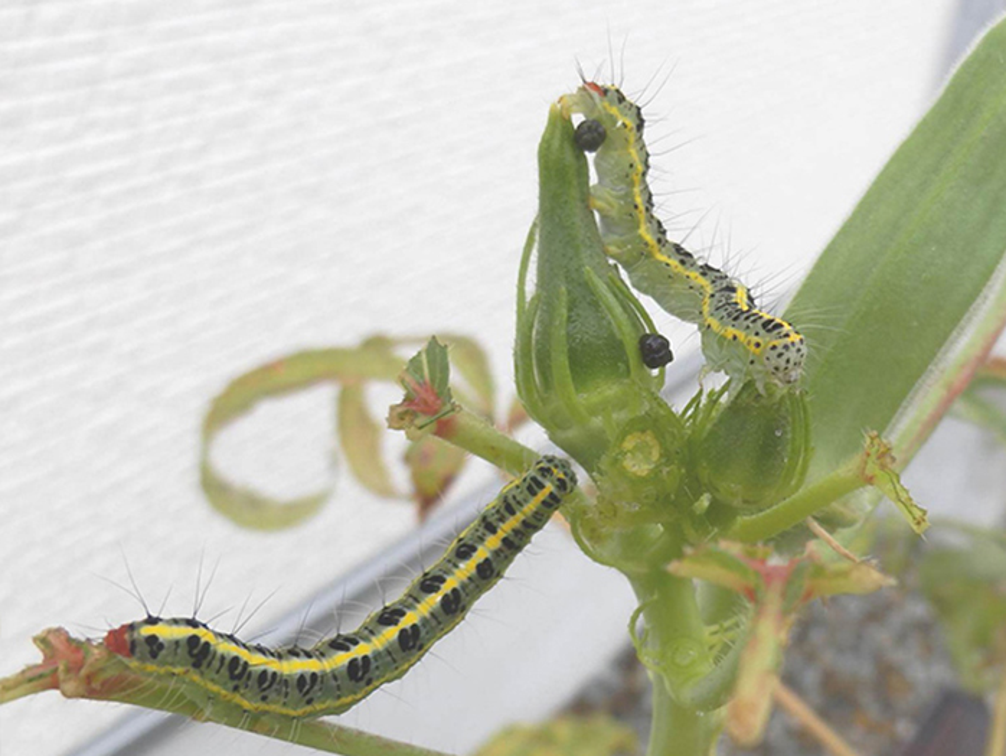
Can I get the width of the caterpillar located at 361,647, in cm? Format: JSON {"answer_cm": 0.5}
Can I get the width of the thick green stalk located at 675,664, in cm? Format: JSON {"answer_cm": 0.5}
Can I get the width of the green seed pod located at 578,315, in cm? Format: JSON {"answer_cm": 1.0}
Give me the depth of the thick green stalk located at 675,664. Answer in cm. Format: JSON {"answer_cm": 12.5}
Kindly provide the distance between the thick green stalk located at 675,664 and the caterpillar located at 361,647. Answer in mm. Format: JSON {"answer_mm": 25}
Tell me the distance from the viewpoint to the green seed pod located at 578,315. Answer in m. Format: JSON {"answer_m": 0.121}
